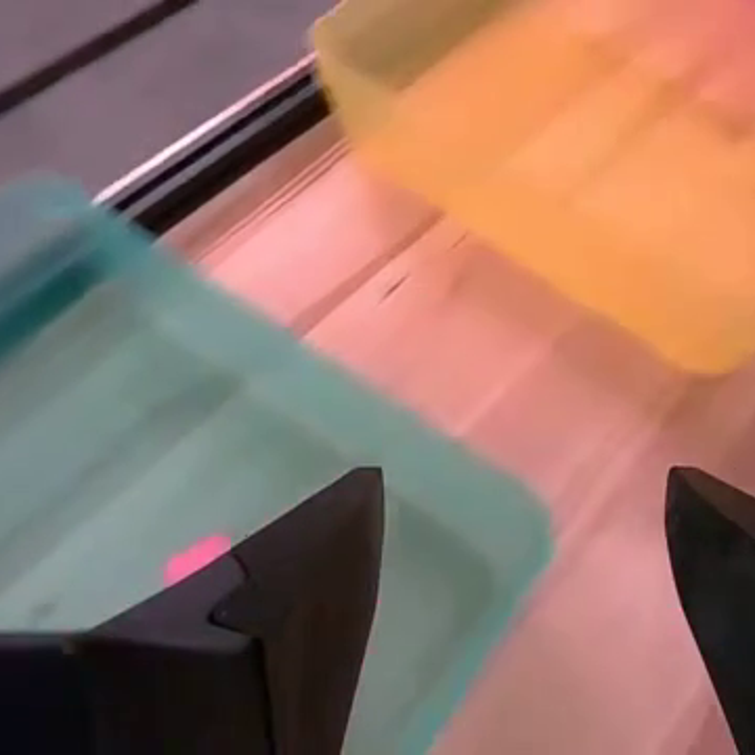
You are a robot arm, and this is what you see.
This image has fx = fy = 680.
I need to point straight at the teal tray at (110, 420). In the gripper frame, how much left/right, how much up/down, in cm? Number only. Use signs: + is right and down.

[-16.9, 6.1]

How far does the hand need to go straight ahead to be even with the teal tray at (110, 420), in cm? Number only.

17.7

